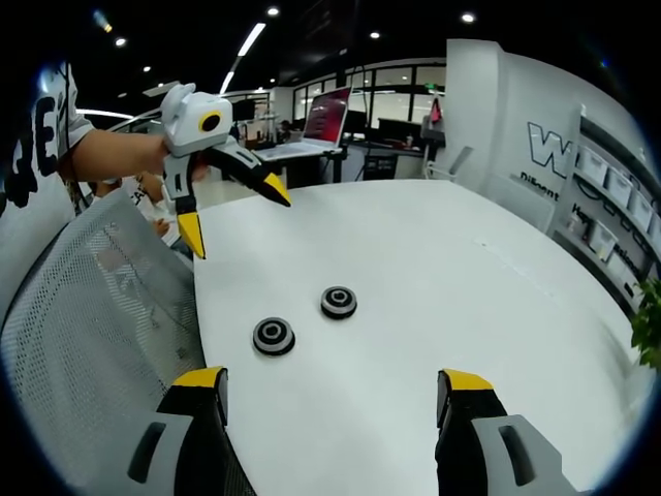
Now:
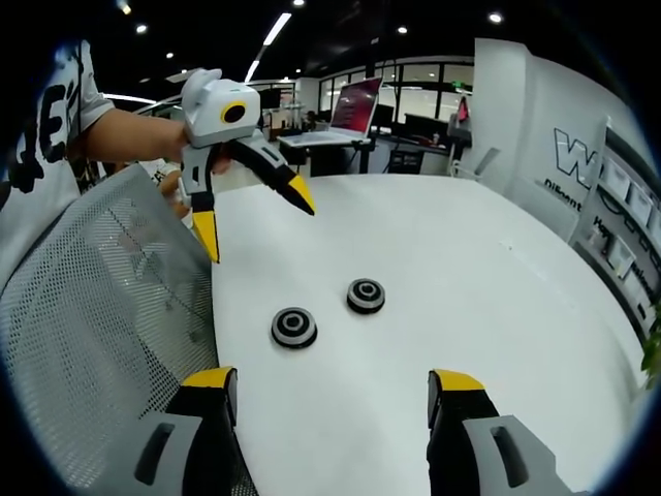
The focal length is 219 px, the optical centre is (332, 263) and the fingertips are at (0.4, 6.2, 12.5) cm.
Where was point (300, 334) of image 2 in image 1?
[279, 342]
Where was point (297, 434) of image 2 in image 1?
[284, 434]
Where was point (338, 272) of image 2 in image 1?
[313, 278]
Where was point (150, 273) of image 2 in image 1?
[139, 292]
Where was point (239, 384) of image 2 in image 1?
[229, 385]
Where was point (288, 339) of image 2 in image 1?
[269, 347]
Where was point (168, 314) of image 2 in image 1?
[156, 332]
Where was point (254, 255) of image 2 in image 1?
[233, 267]
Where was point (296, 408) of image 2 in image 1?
[281, 410]
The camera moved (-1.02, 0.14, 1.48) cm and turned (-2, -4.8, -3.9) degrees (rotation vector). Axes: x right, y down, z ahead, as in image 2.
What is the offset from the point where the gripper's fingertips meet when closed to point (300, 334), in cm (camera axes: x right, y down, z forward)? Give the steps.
Match in image 1: (279, 342)
Lens distortion: small
With the camera's turn undone = (279, 342) rotated by (2, 4.8, 3.9) degrees = (294, 329)
Shift in x = 294 - 300 = -6 px, too small to triangulate
Estimated depth: about 19.4 cm
Right of the camera: about -3.0 cm
Down from the camera: about 6.6 cm
Offset = (right, down, depth) - fingertips = (-3.0, 6.6, 19.4) - (0.4, 6.2, 12.5) = (-3.4, 0.4, 6.9) cm
Would the fingertips close on that exact spot? no
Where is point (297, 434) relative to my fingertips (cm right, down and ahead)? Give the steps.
Match in image 1: (284, 434)
Lens distortion: too large to triangulate
Estimated depth: about 13.6 cm
Right of the camera: about -2.8 cm
Down from the camera: about 13.8 cm
Offset = (right, down, depth) - fingertips = (-2.8, 13.8, 13.6) - (0.4, 6.2, 12.5) = (-3.2, 7.6, 1.1) cm
Would the fingertips close on that exact spot? no
